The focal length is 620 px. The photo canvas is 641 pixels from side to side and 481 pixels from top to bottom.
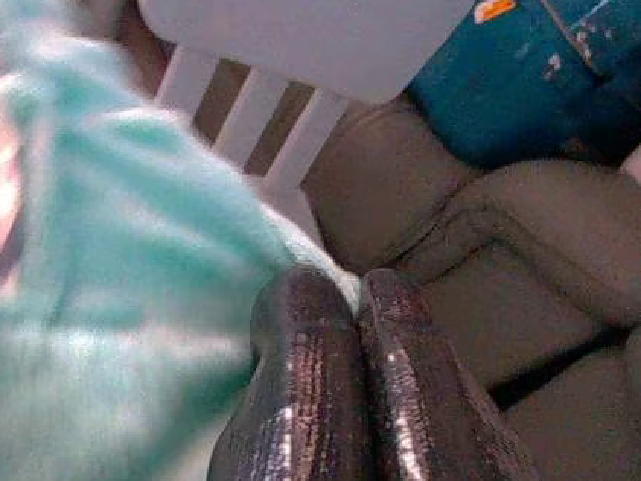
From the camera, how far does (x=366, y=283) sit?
0.097 m

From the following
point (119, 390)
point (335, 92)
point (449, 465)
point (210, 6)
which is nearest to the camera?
point (449, 465)

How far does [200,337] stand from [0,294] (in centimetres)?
3.1

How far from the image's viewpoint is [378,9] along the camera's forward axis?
27.36 inches

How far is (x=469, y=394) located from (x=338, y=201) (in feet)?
2.632

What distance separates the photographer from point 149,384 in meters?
0.090

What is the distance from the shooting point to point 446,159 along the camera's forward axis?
827 millimetres

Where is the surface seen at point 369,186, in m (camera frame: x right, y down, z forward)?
(0.065, -0.074, 0.842)

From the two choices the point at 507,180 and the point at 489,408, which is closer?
the point at 489,408

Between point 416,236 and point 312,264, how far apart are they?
72.4cm

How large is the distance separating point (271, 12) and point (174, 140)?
0.577m

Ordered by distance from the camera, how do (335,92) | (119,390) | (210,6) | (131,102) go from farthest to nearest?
1. (335,92)
2. (210,6)
3. (131,102)
4. (119,390)

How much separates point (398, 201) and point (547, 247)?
203mm

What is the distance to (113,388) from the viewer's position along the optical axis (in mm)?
87

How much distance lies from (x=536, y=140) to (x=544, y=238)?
16.4 cm

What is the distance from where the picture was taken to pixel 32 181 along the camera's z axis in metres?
0.105

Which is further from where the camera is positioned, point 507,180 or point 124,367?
point 507,180

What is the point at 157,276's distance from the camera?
10.4cm

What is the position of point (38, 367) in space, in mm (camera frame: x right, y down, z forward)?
(-39, 18, 84)

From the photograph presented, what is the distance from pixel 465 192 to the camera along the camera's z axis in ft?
2.555

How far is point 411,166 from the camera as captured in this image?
82.6cm

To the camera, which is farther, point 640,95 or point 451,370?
point 640,95

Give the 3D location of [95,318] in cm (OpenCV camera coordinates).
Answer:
(-3.5, 1.2, 9.5)
